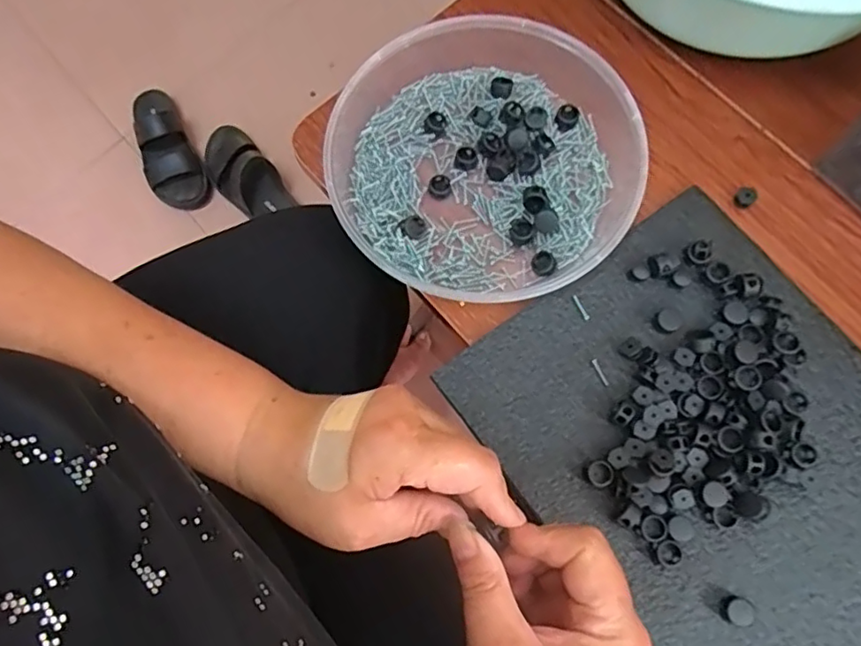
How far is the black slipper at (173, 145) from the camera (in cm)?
106.2
